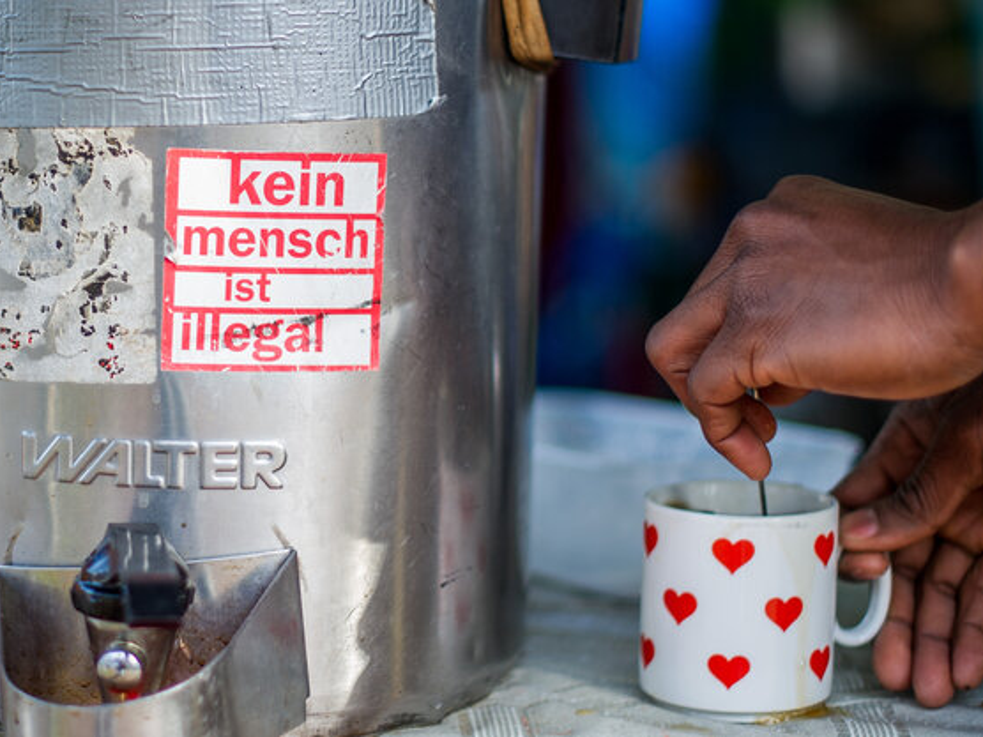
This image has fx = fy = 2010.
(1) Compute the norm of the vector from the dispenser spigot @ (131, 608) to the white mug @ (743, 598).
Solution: ~27.1 cm.
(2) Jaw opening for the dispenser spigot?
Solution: ~4.2 cm.
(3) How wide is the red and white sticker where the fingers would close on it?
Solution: ~11.0 cm.
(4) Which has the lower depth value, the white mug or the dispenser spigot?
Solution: The dispenser spigot.
